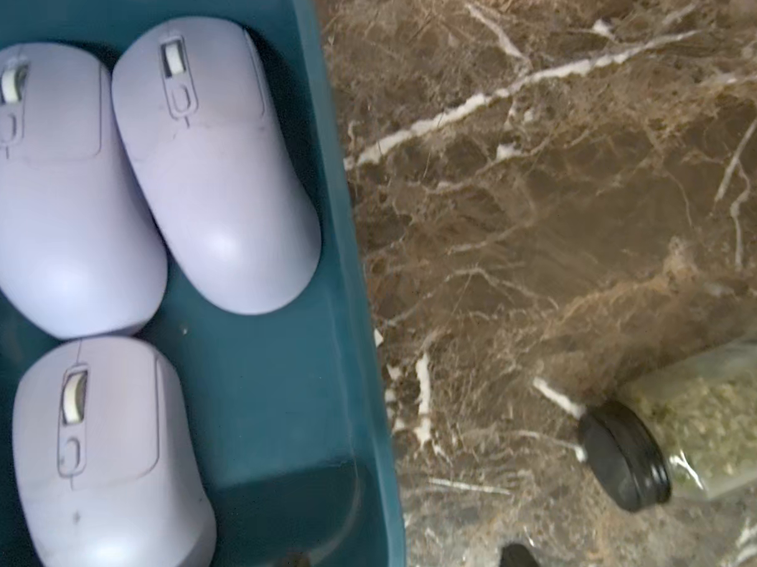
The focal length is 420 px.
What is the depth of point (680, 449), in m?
0.161
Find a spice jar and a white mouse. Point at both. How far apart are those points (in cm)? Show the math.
Spice jar: pixel (727, 419), depth: about 16.7 cm
White mouse: pixel (238, 220), depth: about 15.9 cm
Difference across the image: about 20.5 cm
Depth difference = 16.7 - 15.9 = 0.8 cm
Total distance = sqrt(difference across the image^2 + depth difference^2) = sqrt(20.5^2 + 0.8^2) = 20.5 cm
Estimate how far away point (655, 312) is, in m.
0.205
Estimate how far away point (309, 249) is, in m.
0.179
